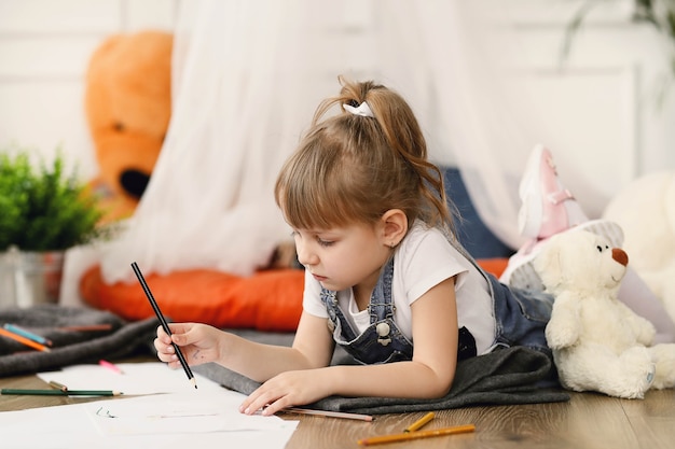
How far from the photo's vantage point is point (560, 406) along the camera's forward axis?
134 centimetres

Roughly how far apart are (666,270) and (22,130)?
7.44 feet

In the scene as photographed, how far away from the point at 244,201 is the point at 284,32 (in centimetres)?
44

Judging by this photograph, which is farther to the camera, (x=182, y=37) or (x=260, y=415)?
(x=182, y=37)

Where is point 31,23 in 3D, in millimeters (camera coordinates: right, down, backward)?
(-1067, -704, -3213)

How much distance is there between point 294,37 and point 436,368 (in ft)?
4.18

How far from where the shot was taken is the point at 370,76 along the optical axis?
2.53 m

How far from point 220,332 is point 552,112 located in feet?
6.69

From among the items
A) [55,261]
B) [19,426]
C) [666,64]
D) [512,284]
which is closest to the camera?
[19,426]

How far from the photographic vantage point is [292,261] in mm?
2357

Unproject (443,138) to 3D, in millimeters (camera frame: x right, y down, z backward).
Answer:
(290, -235, -2514)

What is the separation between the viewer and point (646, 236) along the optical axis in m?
2.04

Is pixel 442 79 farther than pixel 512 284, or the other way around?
pixel 442 79

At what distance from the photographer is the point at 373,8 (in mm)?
2512

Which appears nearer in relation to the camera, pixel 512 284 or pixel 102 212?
pixel 512 284

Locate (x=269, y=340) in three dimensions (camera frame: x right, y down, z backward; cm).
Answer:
(-14, 24, -190)

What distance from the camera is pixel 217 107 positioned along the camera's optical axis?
2.33 m

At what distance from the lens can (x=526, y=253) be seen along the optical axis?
5.55 ft

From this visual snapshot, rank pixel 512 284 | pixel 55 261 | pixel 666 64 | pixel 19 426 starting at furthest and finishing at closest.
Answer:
pixel 666 64 → pixel 55 261 → pixel 512 284 → pixel 19 426

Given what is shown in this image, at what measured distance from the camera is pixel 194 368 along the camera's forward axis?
5.35ft

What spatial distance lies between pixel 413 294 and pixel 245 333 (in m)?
0.79

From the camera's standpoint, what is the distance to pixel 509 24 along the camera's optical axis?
2529 mm

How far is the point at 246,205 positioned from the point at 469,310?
1040 mm
